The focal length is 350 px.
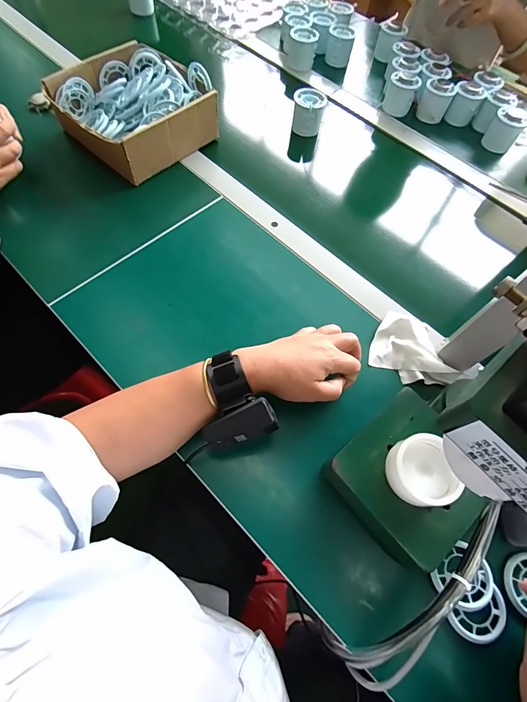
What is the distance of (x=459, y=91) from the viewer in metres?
0.646

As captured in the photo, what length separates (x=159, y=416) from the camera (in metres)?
0.331

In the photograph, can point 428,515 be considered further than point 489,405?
Yes

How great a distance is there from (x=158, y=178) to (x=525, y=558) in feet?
2.236

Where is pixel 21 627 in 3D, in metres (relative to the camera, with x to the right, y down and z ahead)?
(-0.128, 0.146, 0.185)

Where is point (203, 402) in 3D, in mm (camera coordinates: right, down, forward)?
(-59, 51, 343)

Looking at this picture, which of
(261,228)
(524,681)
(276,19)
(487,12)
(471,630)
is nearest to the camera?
(524,681)

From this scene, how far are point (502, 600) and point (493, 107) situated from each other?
0.790 m

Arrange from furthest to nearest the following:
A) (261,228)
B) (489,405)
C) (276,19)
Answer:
(276,19)
(261,228)
(489,405)

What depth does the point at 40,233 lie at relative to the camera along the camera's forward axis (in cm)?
53.8

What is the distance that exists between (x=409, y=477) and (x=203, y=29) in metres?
1.040

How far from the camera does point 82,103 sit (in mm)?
584

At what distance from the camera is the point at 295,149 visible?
2.178 feet

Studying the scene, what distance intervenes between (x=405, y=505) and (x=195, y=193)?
1.700ft

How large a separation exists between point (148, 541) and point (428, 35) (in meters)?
1.282

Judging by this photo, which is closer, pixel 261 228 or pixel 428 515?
pixel 428 515

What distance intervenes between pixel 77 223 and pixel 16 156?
0.108 m

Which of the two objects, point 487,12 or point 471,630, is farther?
point 487,12

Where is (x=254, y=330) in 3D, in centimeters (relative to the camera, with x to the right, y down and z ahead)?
(-1.1, -2.7, 46.0)

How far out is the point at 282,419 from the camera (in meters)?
0.401

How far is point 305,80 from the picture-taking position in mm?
763

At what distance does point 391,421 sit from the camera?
1.165 feet

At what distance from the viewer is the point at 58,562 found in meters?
0.222
